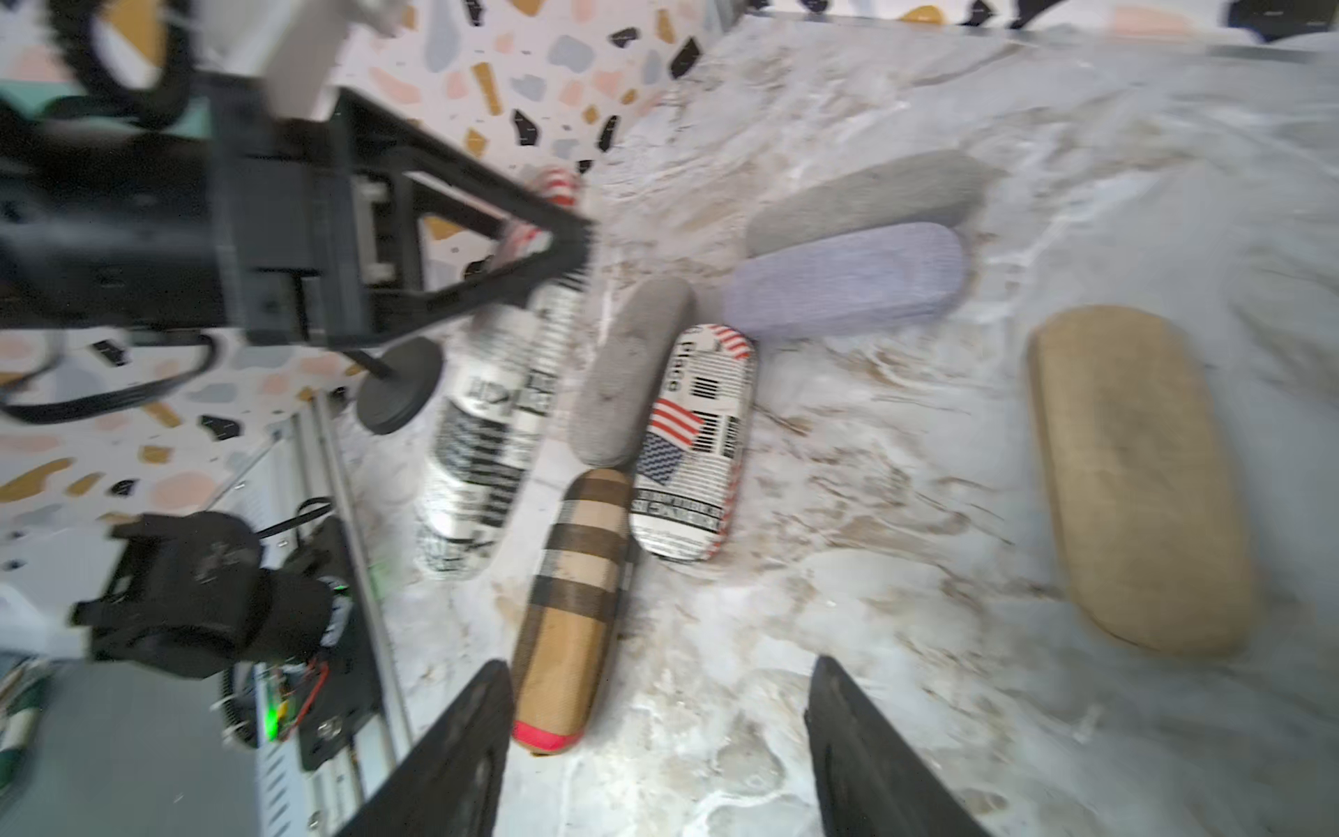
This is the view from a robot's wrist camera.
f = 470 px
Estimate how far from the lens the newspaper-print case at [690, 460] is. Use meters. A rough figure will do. The depth is 0.30 metres.
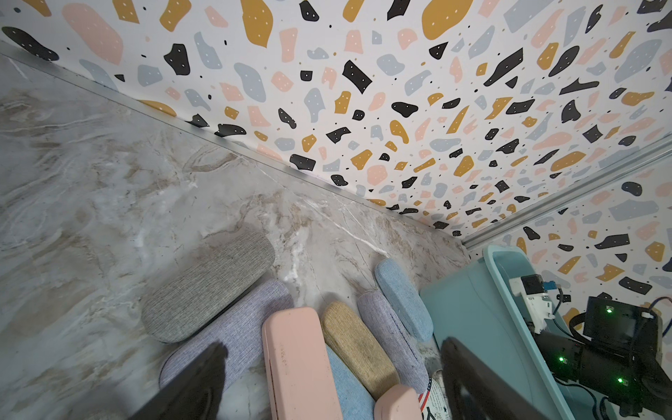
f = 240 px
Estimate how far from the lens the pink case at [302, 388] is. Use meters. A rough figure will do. The depth is 0.25 metres.
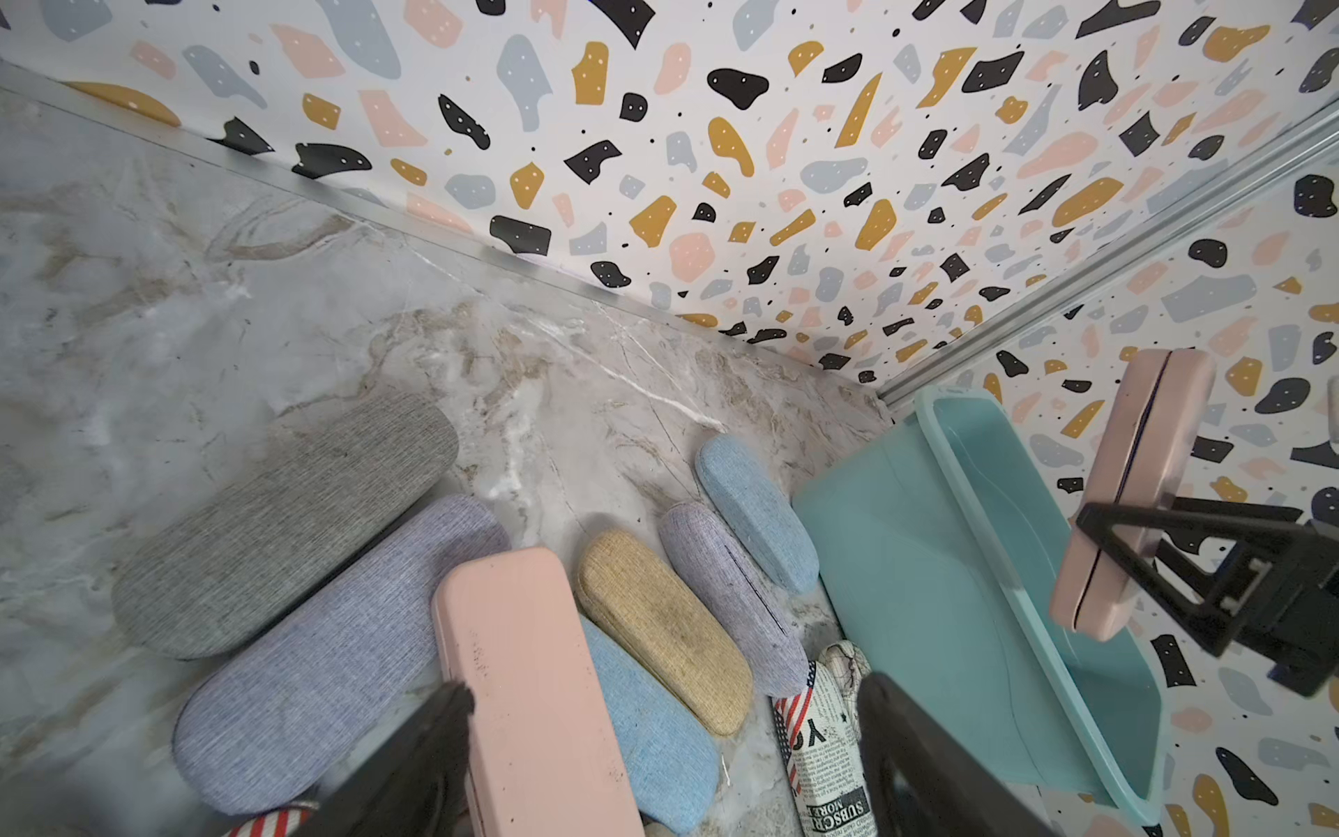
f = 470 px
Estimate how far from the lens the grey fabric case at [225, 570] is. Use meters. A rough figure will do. The depth is 0.20 metres.
